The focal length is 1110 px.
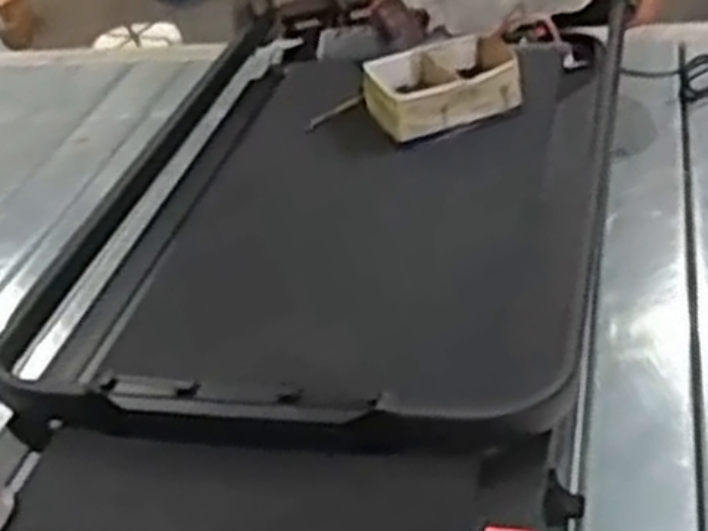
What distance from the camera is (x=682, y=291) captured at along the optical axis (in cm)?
118.3

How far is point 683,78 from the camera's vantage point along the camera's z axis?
166.0 centimetres

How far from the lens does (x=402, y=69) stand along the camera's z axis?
1.490 metres

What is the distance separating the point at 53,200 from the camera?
168.1 centimetres

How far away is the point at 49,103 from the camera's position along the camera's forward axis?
6.633ft

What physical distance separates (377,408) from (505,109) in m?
0.642

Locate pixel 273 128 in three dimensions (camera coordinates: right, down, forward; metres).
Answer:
(-0.101, -0.169, 1.419)

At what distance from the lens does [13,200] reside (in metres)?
1.690

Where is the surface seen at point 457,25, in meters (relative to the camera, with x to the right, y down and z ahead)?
(0.182, -0.419, 2.001)

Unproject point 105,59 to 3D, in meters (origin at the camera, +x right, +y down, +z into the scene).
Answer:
(-0.463, -0.380, 2.133)

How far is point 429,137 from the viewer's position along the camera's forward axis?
4.649ft

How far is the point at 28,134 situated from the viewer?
1981 millimetres

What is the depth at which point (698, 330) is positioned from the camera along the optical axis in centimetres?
111.7
